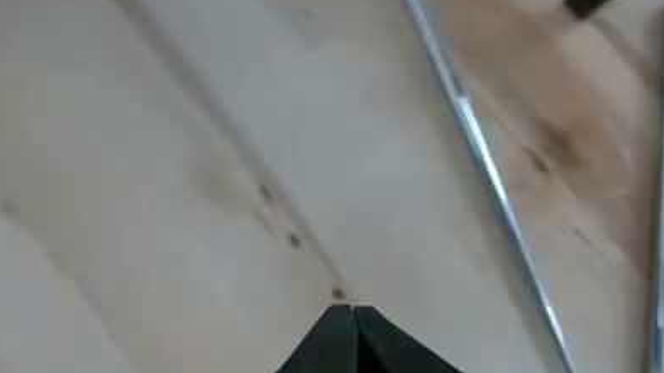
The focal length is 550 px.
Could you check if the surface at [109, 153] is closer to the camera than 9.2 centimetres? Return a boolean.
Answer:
False
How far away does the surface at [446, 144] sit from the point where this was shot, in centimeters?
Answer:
21.3 centimetres.
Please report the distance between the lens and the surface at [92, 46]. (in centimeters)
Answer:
22.8 centimetres.
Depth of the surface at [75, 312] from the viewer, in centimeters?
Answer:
22.2 centimetres.
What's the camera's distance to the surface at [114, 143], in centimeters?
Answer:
22.5 centimetres.
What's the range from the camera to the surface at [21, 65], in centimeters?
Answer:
23.0 centimetres.
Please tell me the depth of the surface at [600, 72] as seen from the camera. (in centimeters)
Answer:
21.0 centimetres.
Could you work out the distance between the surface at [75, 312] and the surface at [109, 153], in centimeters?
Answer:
6.9 centimetres.
